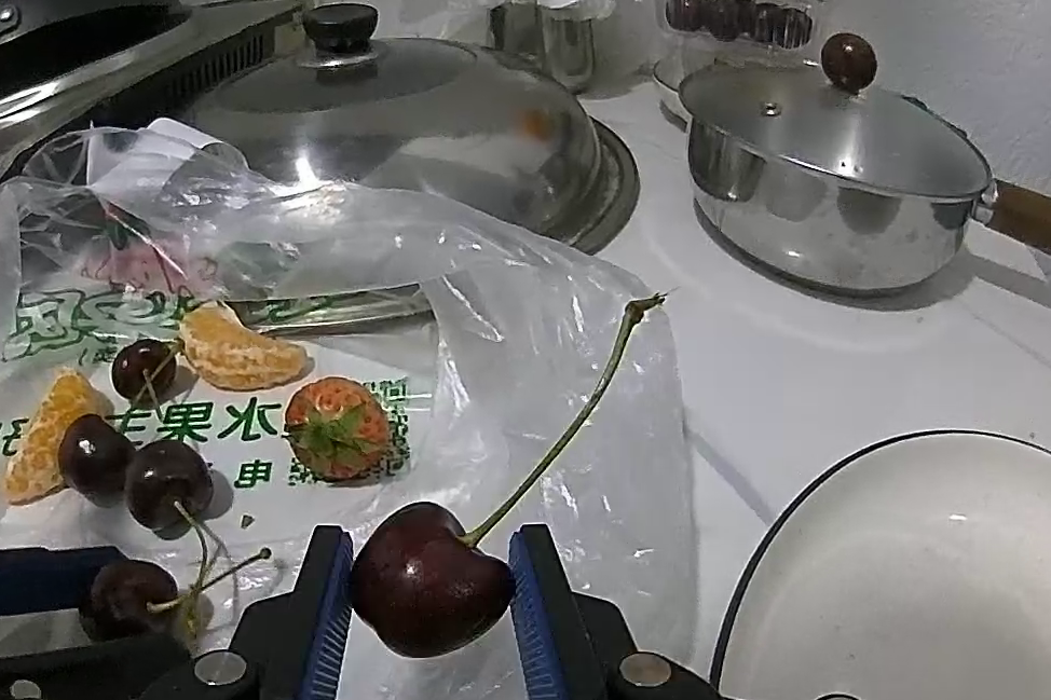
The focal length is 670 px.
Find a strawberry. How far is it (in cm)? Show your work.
Location: (338, 430)
Edges: (295, 455), (387, 409)
Span in pixels = √((387 − 295)² + (455 − 409)²) = 103 px
True span ≈ 3.2 cm
Distance = focal length × true span / span in pixels = 670 × 3.2 / 103 = 20.8 cm
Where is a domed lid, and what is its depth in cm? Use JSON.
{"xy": [407, 137], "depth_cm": 30.2}
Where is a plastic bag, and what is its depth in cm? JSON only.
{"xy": [547, 333], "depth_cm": 18.4}
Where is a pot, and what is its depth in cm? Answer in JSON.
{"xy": [831, 181], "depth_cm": 22.5}
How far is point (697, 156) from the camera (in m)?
0.290
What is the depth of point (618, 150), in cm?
38.5
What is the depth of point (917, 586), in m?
0.148
